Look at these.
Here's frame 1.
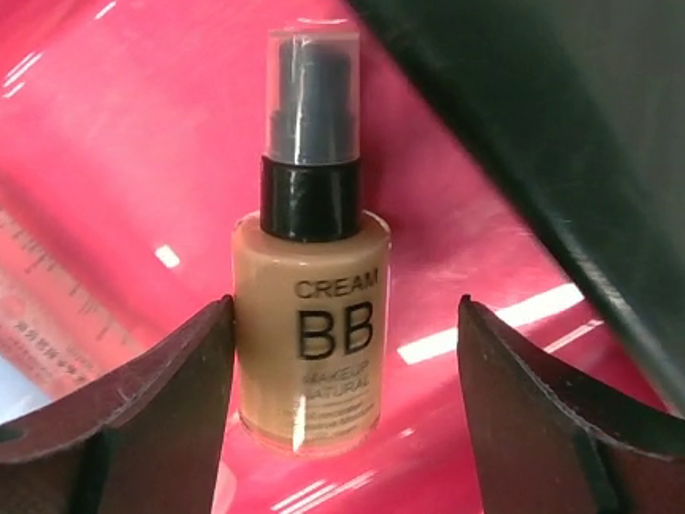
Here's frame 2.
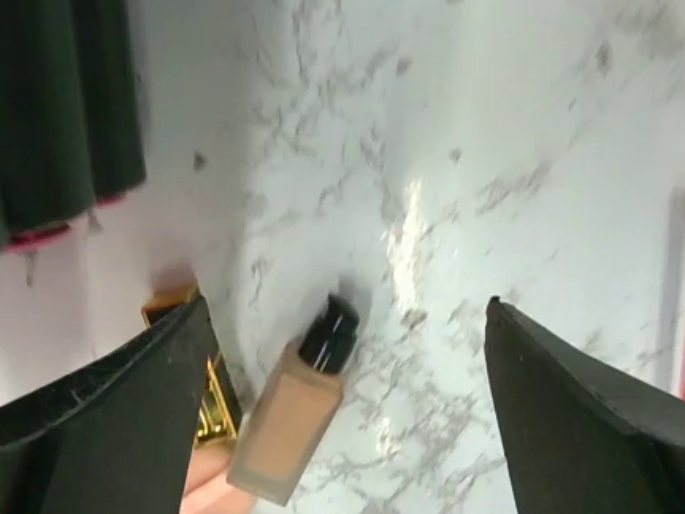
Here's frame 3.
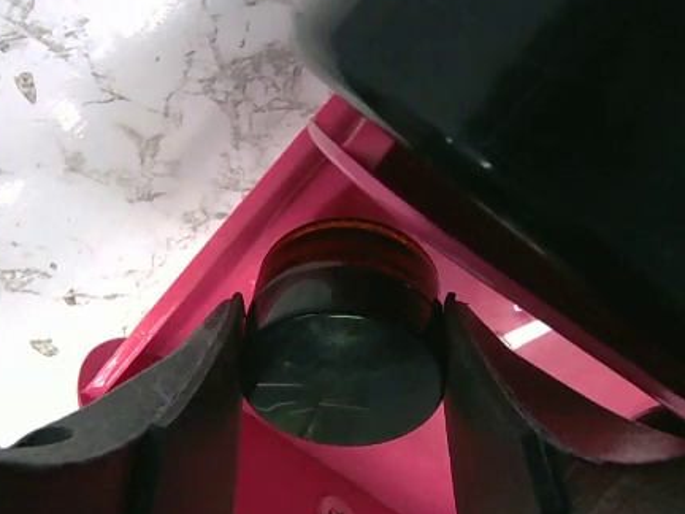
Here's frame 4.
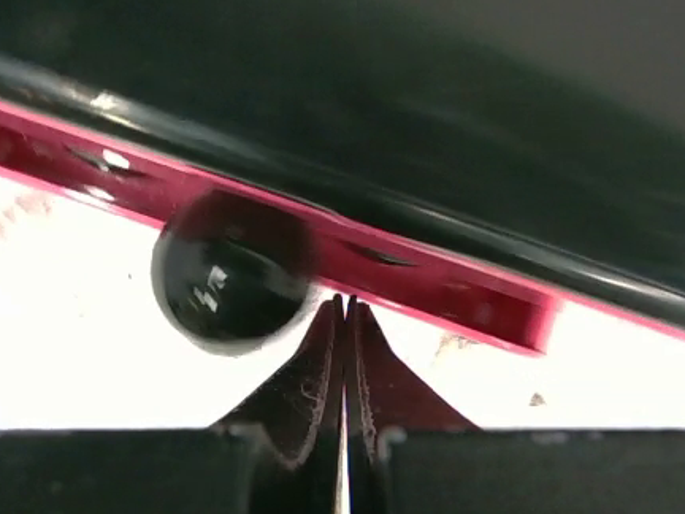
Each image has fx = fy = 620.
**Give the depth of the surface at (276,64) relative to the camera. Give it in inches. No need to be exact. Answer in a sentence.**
The surface at (276,64) has a depth from the camera of 3 in.

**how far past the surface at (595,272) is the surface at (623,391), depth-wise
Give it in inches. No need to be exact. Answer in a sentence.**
Relative to the surface at (595,272), the surface at (623,391) is further back by 8 in.

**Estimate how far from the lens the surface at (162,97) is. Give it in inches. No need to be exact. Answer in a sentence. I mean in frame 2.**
Looking through the camera, the surface at (162,97) is about 11 in away.

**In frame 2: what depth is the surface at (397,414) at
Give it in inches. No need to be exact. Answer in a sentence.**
From the lens, the surface at (397,414) is about 13 in away.

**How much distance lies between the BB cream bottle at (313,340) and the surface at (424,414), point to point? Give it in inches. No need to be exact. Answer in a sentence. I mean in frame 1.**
The 3D distance between the BB cream bottle at (313,340) and the surface at (424,414) comes to 3 in.

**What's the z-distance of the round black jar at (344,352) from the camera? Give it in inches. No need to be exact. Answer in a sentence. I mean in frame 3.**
The distance between the lens and the round black jar at (344,352) is 5 in.

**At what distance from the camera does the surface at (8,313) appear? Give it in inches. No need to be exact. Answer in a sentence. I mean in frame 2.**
Measured from the camera, the surface at (8,313) is 12 in away.

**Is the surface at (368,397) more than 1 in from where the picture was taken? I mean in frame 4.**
Yep

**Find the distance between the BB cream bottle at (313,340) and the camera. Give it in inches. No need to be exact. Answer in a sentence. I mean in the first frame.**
The range from the camera to the BB cream bottle at (313,340) is 5 in.

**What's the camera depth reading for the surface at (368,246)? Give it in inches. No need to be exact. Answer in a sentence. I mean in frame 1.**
Seen from the camera, the surface at (368,246) lies at a depth of 5 in.

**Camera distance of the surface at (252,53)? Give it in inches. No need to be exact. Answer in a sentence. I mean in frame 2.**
Looking through the camera, the surface at (252,53) is about 11 in away.

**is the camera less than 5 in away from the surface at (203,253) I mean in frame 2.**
Nope

